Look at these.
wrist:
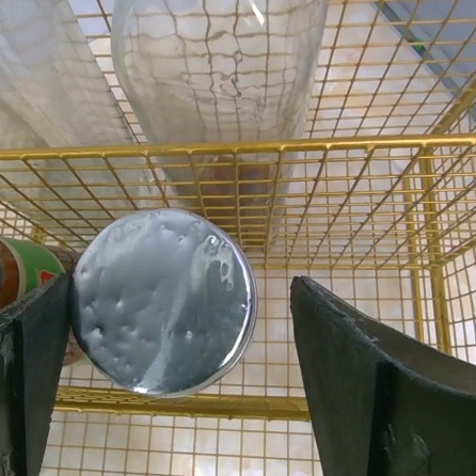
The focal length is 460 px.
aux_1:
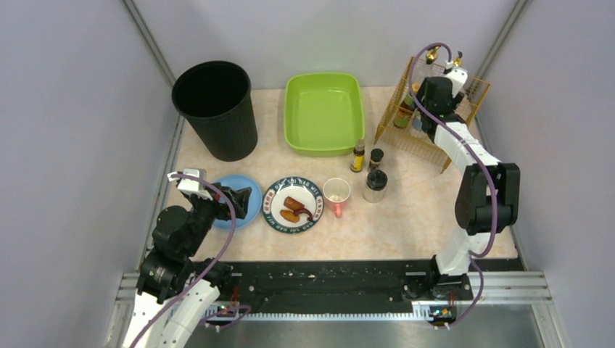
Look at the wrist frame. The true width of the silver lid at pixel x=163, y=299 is 5.6 centimeters.
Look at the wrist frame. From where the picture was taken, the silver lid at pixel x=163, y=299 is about 13.6 centimeters away.
